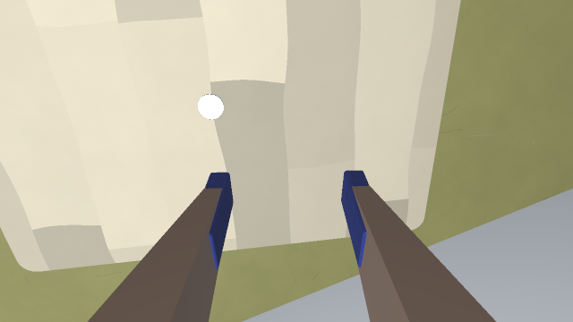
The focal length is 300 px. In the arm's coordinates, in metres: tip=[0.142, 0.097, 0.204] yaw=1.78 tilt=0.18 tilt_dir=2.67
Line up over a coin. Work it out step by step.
Coin: at (210, 106)
Going straight down, the gripper lands at: (270, 125)
Error right in the image ≈ -0.045 m
Error up in the image ≈ 0.018 m
Image right, in the arm's axes = (cos(yaw), sin(yaw)) = (cos(1.78), sin(1.78)) = (-0.208, 0.978)
Image up, in the arm's axes = (-sin(yaw), cos(yaw)) = (-0.978, -0.208)
Move = error right × image right + error up × image up = -0.045 × (-0.208, 0.978) + 0.018 × (-0.978, -0.208) = (-0.008, -0.048) m
New position = tip + move = (0.142, 0.097) + (-0.008, -0.048) = (0.134, 0.049) m
Length of the move = √((-0.008)² + (-0.048)²) = 0.049 m
Already lined up (within 0.02 m)? 0.049 ≥ 0.02, so no
